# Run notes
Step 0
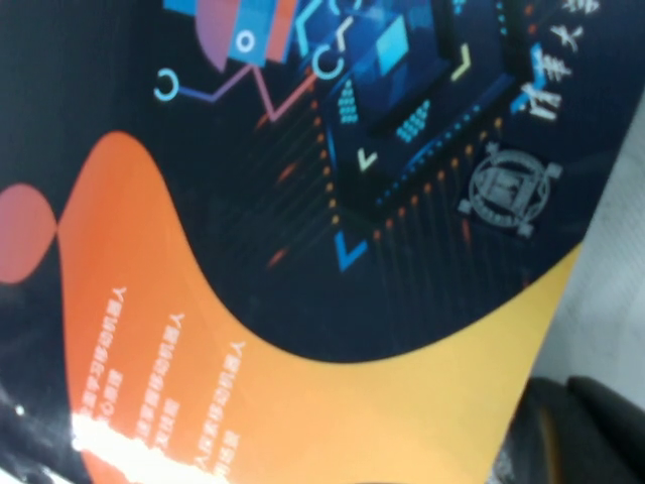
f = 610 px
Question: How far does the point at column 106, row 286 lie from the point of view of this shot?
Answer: I'd estimate 13.6 centimetres.

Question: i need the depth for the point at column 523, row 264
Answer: About 10.4 centimetres from the camera.

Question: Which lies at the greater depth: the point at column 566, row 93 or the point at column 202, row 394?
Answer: The point at column 202, row 394, I'd say.

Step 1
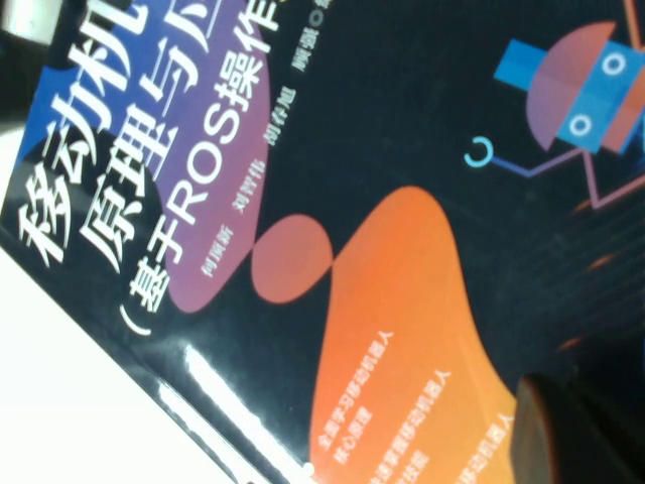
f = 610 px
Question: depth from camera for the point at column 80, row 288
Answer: Depth: 20.3 centimetres.

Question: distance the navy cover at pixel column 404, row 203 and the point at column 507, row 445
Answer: Approximately 5.6 centimetres.

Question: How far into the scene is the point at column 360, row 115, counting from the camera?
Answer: Its depth is about 14.7 centimetres.

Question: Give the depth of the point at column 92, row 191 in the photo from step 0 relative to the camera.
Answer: Approximately 13.4 centimetres.

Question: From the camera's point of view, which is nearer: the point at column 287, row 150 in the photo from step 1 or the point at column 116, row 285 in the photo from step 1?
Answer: Going with the point at column 287, row 150 in the photo from step 1.

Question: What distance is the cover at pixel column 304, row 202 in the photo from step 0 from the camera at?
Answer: About 11.6 centimetres from the camera.

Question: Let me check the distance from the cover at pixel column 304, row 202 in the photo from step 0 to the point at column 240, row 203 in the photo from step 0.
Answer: About 1.4 centimetres.

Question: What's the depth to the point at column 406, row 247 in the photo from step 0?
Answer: Roughly 11.0 centimetres.

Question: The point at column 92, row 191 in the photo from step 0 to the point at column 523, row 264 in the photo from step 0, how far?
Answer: approx 9.0 centimetres

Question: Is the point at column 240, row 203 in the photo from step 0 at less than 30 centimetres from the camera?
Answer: yep

